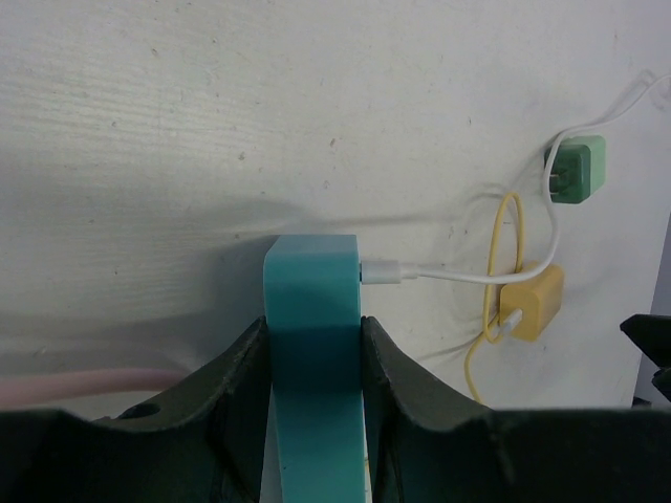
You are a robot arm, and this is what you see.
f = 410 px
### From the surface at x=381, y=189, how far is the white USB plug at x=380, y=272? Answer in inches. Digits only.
2.3

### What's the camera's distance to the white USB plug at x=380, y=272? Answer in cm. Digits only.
16.2

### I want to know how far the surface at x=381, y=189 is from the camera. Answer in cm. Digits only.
20.4

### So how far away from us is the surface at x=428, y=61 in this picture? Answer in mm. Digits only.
209

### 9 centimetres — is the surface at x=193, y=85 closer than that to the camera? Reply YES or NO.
NO.

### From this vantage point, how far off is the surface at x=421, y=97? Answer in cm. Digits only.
21.1

